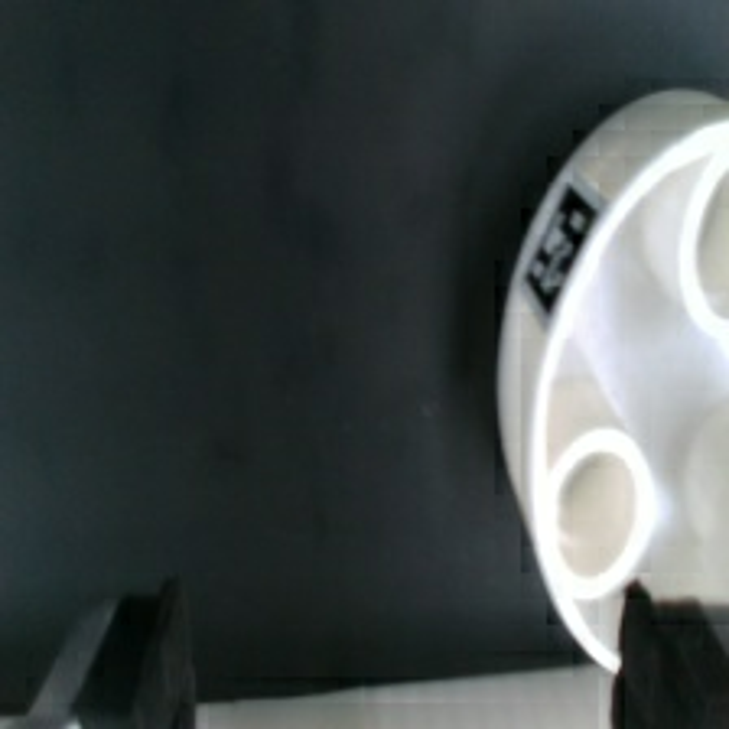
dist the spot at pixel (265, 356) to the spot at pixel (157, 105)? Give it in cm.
5.2 centimeters.
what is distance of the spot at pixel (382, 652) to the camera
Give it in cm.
19.8 centimeters.
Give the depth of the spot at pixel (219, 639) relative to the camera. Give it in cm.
19.4 centimeters.
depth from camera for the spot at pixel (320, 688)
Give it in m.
0.201 meters.
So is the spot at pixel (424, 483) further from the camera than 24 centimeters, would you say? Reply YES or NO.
NO.
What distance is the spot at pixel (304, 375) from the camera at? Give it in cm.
17.0 centimeters.
